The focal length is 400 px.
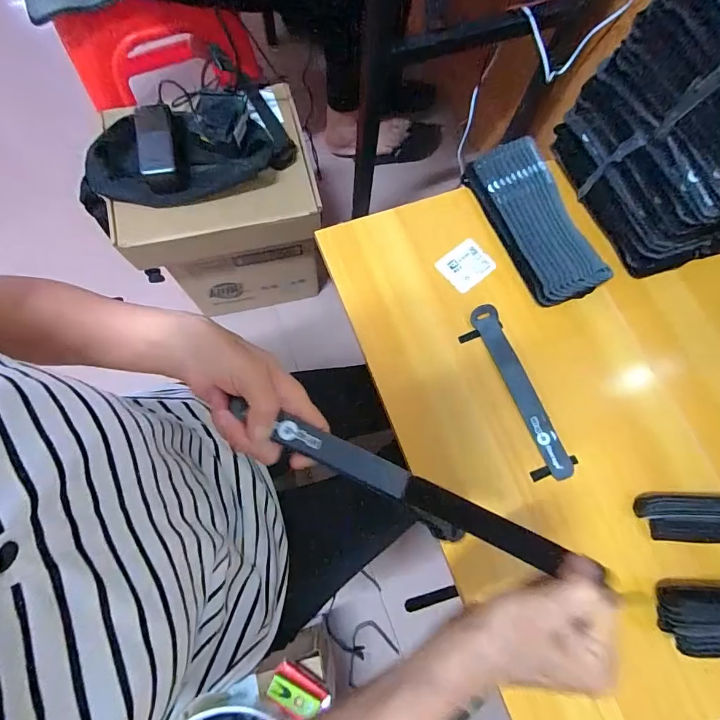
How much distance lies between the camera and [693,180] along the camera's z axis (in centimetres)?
38.1

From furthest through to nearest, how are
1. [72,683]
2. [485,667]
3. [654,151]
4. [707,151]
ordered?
[654,151] > [707,151] > [485,667] > [72,683]

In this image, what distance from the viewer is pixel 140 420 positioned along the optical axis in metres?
0.282

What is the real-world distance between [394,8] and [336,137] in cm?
36.7

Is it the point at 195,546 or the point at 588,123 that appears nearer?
the point at 195,546

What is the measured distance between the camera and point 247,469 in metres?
0.415

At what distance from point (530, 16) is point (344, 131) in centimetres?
54.4

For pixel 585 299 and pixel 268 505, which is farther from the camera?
pixel 585 299

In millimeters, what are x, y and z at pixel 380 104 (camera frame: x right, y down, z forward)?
(50, -627, 977)

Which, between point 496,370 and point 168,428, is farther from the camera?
point 496,370

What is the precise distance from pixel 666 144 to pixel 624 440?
0.994 ft

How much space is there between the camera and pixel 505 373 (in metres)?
0.446

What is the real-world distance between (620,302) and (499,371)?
18.3 cm

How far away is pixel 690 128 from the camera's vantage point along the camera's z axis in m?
0.365

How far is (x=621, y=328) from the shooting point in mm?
477

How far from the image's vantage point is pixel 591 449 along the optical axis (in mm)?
429

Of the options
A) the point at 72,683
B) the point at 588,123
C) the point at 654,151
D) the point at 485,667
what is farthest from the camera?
the point at 588,123

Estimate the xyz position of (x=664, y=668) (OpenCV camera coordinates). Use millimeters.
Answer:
(294, 298, 385)

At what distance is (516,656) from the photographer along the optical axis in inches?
8.87

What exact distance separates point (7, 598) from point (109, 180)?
0.636 meters

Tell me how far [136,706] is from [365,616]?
71.1 cm

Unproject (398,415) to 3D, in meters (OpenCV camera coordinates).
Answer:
(0.041, 0.059, 0.426)

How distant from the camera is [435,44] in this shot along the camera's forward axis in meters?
0.792
